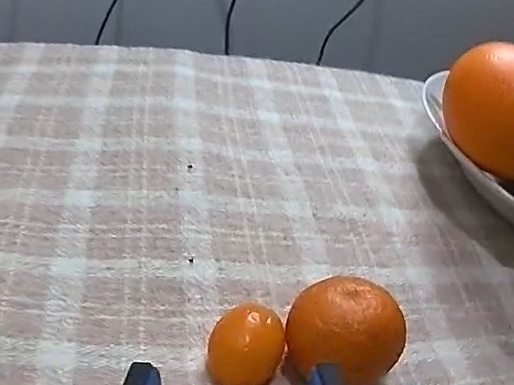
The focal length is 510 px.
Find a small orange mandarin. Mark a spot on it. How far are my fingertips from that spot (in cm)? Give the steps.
Where the fingertips would meet: at (234, 380), depth ~ 13.1 cm
Small orange mandarin: at (246, 344), depth ~ 15.4 cm
Forward = object depth - fingertip depth = 15.4 - 13.1 = 2.3 cm
Right of the fingertips ~ 0.4 cm
Down from the fingertips ~ -0.5 cm
Straight-line distance = sqrt(forward**2 + right**2 + down**2) = sqrt(2.3**2 + 0.4**2 + (-0.5)**2) = 2.4 cm
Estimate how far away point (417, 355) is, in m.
0.184
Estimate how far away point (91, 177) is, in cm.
22.1
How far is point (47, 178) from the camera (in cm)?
21.6
